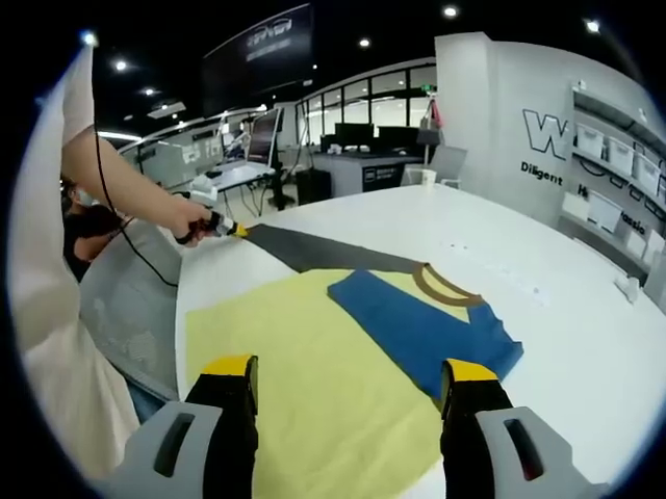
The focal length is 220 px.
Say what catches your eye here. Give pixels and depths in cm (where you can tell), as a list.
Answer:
- shirt (313, 365): 24.3 cm
- table (541, 259)

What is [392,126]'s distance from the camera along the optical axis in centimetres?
321.0

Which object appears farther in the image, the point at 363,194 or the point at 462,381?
the point at 363,194

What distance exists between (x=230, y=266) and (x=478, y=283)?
1.659ft

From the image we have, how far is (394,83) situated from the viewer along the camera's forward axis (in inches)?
119.57

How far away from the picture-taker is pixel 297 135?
5725 millimetres

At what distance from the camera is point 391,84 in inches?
122.10

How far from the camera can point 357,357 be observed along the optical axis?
25.2 cm

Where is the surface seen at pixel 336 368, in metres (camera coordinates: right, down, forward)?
(-0.010, 0.128, 0.239)

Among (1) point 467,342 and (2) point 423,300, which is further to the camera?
(2) point 423,300

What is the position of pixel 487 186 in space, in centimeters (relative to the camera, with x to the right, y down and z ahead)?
(163.7, -85.2, 205.3)

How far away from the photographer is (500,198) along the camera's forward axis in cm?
203.8

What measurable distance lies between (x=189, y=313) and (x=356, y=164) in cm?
222.0

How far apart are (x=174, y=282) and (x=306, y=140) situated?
20.272 ft

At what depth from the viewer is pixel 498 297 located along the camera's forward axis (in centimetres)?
32.4

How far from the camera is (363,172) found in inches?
86.52

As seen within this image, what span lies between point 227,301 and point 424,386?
12.94 inches

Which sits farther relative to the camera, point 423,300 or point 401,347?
point 423,300
